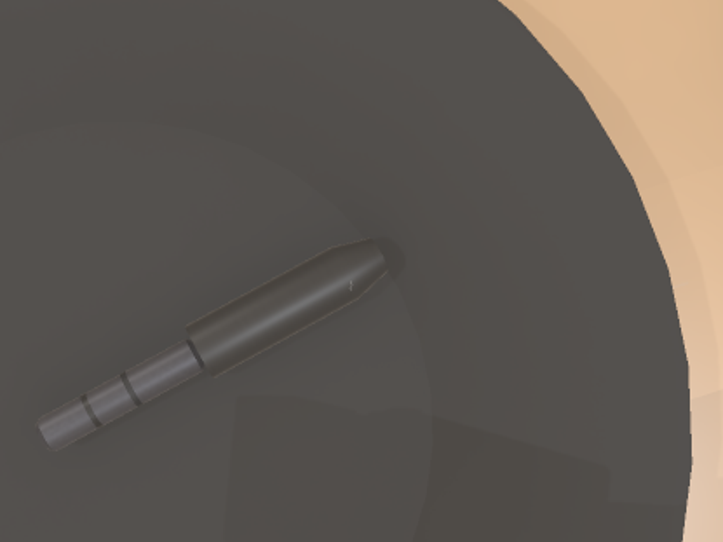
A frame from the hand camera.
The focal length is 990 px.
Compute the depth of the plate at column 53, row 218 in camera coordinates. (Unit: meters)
Looks like 0.171 meters.

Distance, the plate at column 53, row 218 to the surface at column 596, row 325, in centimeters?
Just about 9.7 centimeters.

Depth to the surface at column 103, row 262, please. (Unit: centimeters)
It's about 17.2 centimeters away.

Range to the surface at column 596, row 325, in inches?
Close to 6.9 inches.

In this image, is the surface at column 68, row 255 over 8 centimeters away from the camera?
yes

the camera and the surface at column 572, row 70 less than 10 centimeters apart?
no

